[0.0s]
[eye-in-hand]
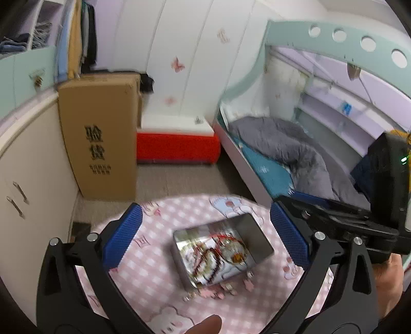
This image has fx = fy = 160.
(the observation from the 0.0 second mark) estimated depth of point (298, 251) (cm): 6
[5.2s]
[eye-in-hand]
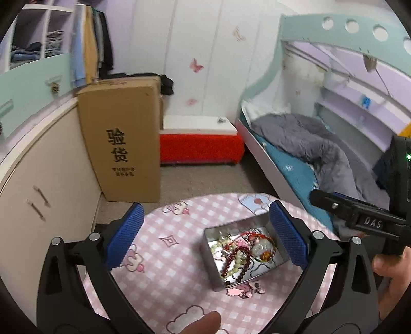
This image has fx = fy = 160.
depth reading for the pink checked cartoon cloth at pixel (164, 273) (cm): 20
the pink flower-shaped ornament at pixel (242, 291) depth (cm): 18
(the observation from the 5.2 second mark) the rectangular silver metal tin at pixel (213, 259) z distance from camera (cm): 17
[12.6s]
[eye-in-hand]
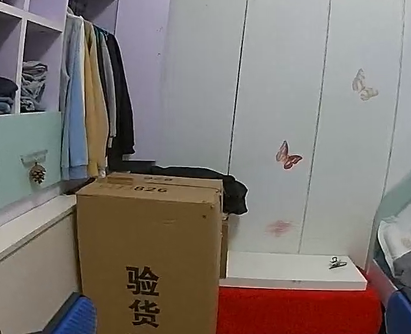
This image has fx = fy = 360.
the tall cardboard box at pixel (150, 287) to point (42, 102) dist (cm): 71
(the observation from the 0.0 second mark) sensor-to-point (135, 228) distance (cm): 9
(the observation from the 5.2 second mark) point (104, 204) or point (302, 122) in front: point (104, 204)
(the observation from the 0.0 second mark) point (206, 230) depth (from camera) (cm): 25
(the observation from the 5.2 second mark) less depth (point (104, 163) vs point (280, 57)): point (104, 163)
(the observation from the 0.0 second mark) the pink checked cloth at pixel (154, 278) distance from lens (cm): 19
